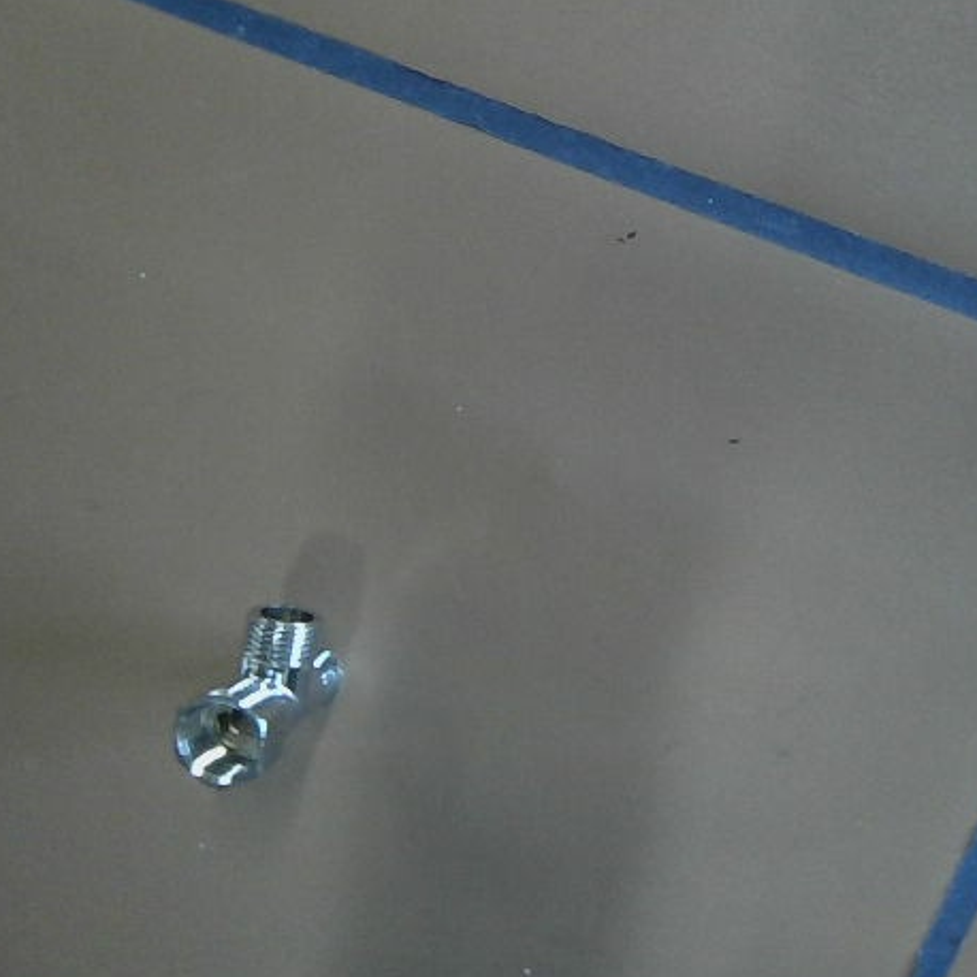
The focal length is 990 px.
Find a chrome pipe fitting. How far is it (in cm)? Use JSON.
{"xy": [231, 732], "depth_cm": 25.7}
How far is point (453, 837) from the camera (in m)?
0.301
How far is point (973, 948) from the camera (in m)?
0.282
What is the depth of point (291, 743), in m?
0.305
